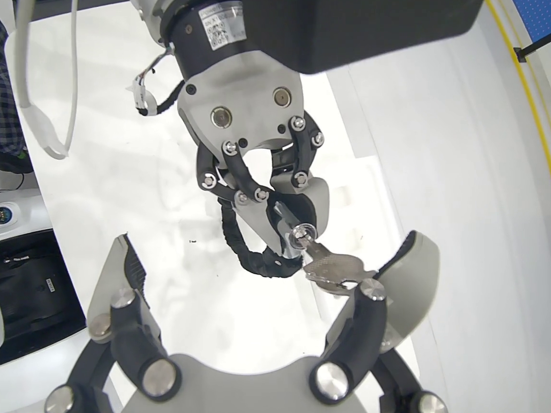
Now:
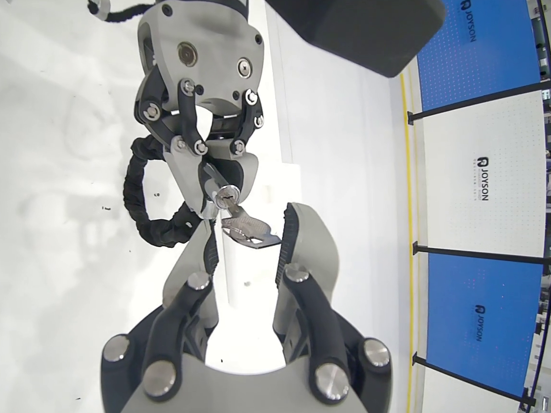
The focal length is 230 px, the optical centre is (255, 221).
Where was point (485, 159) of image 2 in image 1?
out of view
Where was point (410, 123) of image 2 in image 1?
[522, 60]
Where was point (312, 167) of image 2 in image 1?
[401, 149]
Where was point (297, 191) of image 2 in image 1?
[380, 186]
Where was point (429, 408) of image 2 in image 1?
out of view
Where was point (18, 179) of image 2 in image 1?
[129, 234]
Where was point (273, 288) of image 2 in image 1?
hidden
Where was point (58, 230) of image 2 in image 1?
[164, 269]
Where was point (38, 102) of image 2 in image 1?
[132, 171]
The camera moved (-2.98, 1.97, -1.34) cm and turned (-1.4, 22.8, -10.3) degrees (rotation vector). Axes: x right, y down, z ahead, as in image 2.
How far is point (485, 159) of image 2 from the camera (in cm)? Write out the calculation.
In image 1: out of view, so can't triangulate
Depth ≈ 227.7 cm
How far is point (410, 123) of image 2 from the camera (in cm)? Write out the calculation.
In image 1: (522, 60)
Lens distortion: too large to triangulate
Depth ≈ 270.6 cm
